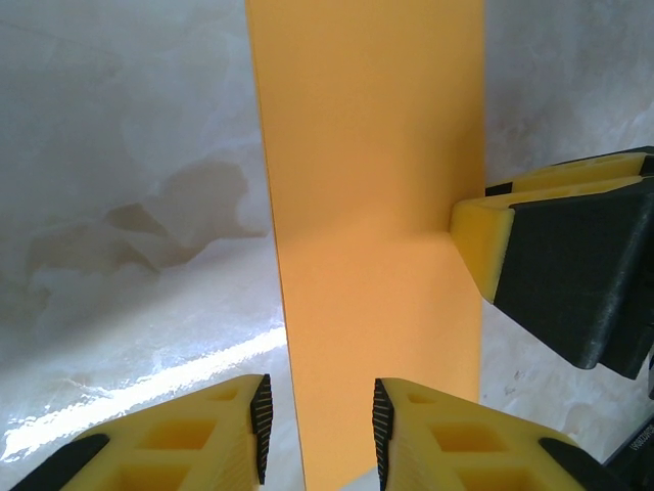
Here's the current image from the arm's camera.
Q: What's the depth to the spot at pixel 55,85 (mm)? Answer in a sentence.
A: From the lens, the spot at pixel 55,85 is about 95 millimeters away.
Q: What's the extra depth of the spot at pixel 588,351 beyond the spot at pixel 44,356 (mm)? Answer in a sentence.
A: Measured from the camera, the spot at pixel 588,351 sits behind the spot at pixel 44,356 by 22 millimeters.
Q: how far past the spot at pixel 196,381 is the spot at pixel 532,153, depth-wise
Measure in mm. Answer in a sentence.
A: With the spot at pixel 196,381 set to zero depth, the spot at pixel 532,153 sits at 74 millimeters.
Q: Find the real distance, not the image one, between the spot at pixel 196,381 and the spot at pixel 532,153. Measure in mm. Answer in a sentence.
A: Going straight from the spot at pixel 196,381 to the spot at pixel 532,153 covers 187 millimeters.
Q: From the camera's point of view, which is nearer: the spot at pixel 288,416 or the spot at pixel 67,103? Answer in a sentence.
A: Between the spot at pixel 288,416 and the spot at pixel 67,103, the one closer to the camera is the spot at pixel 67,103.
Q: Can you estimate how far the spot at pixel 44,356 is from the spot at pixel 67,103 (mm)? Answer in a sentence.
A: As the crow flies, the spot at pixel 67,103 to the spot at pixel 44,356 is 65 millimeters.
